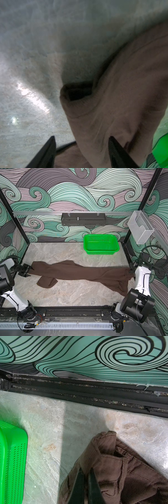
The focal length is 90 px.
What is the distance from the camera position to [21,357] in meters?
0.223

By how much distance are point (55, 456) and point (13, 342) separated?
0.283 m

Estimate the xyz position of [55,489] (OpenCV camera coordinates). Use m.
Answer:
(-0.096, 0.221, 0.324)

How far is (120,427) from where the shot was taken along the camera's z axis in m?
0.227

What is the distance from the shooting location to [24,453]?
343 millimetres

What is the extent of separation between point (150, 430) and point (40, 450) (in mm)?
336

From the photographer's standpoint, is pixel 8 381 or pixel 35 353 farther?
pixel 8 381

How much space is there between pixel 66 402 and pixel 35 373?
197 mm

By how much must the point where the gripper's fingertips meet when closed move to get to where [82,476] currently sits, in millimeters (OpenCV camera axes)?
(-2, -3, -11)

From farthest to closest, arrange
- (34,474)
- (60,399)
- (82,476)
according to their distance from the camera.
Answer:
1. (34,474)
2. (60,399)
3. (82,476)

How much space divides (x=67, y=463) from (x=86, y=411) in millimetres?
164

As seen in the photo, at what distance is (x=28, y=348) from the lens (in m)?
0.180

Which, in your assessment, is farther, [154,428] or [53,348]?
[154,428]

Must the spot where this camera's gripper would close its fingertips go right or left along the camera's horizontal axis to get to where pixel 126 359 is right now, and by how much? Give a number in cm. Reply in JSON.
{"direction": "right", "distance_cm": 6.9}

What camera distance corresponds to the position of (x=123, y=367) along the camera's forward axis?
0.180 m

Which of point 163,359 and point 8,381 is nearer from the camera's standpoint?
point 163,359

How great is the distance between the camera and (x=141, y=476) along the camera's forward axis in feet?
0.676

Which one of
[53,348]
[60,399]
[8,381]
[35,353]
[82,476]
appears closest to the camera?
[82,476]

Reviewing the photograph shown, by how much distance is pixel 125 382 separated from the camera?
255mm

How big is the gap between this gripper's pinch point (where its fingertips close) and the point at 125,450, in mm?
156

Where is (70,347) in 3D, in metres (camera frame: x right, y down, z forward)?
(-0.022, -0.110, 0.151)

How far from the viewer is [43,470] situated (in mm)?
338

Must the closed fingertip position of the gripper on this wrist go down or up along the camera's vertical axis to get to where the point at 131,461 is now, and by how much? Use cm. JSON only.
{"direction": "down", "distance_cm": 3.8}

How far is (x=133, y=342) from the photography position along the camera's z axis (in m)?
0.114

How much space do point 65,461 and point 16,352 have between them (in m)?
0.288

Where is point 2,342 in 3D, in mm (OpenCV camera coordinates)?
(-152, -135, 177)

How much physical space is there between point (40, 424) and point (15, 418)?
0.446ft
